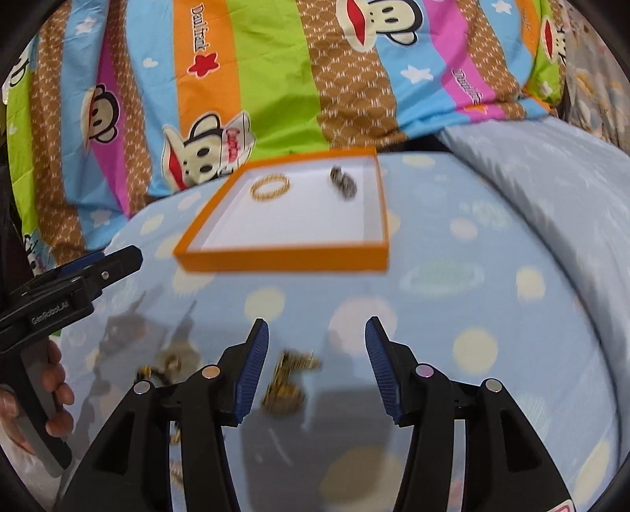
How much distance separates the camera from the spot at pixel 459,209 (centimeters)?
Roughly 23.2 cm.
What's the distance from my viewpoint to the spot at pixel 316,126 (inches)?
Roughly 14.9 in.
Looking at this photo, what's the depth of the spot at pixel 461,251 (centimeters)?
Roughly 19.2 cm.
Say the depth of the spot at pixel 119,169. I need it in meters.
Roughly 0.440 m.
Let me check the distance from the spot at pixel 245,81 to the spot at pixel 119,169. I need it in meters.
Roughly 0.394 m.
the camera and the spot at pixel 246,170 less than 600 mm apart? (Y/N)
Y.
